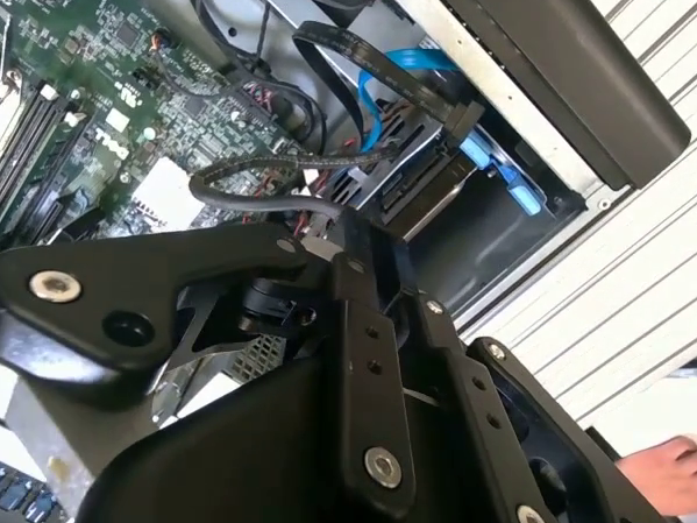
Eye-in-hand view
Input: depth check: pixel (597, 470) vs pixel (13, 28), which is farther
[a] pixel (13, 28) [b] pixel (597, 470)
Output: a
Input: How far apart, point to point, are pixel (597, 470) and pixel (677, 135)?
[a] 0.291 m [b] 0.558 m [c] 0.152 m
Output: c
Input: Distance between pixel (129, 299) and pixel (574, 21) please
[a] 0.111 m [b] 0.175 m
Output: b
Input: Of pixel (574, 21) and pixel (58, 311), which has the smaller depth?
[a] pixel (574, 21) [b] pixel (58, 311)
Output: b
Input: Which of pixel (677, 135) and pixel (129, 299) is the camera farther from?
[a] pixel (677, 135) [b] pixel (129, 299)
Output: a
